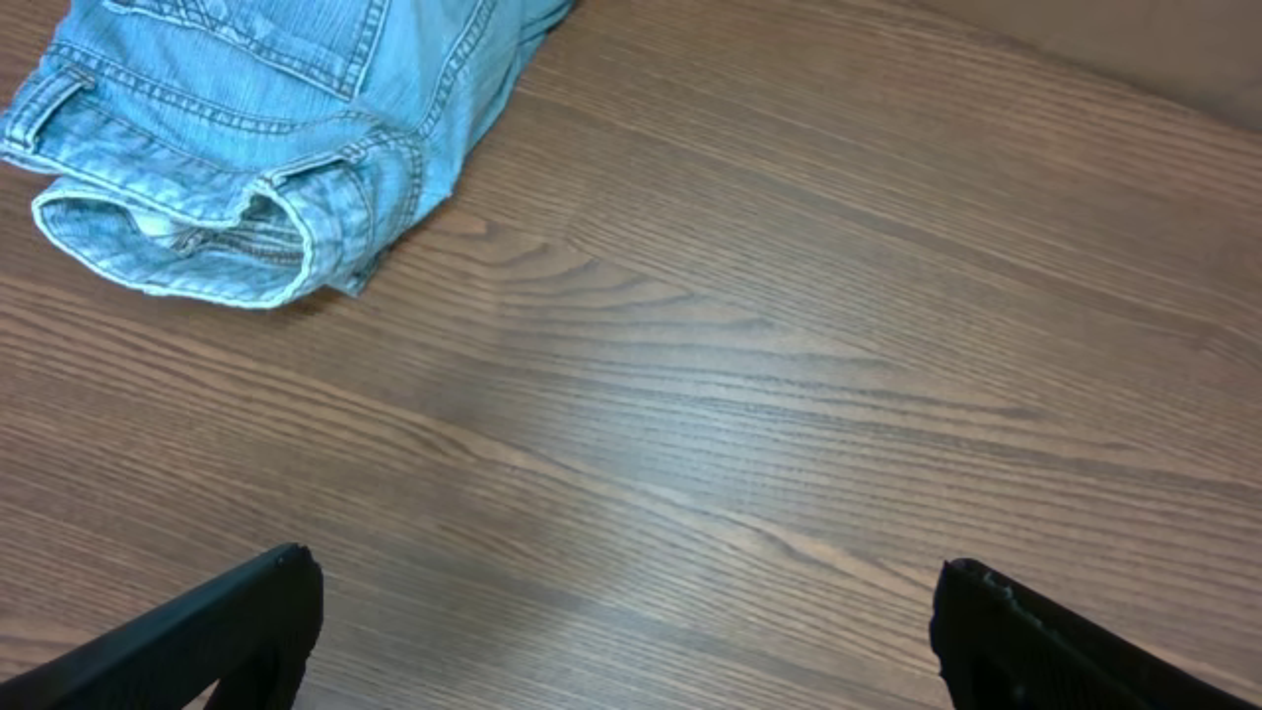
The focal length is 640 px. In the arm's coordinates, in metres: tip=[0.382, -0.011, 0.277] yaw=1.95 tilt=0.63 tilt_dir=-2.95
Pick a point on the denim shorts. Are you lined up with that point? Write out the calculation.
Denim shorts: at (257, 129)
Where the gripper would land if lowered vertically: (565, 492)
Error right in the picture: about -0.171 m
Error up in the picture: about 0.191 m
Picture right, in the arm's axes = (cos(yaw), sin(yaw)) = (cos(1.95), sin(1.95)) = (-0.370, 0.929)
Picture up, in the arm's axes = (-sin(yaw), cos(yaw)) = (-0.929, -0.370)
Move = error right * picture right + error up * picture up = -0.171 * (-0.370, 0.929) + 0.191 * (-0.929, -0.370) = (-0.114, -0.230) m
New position = tip + move = (0.382, -0.011) + (-0.114, -0.230) = (0.268, -0.241) m
Length of the move = sqrt((-0.114)^2 + (-0.230)^2) = 0.257 m
Lined up (within 0.02 m)? 0.257 >= 0.02, so no
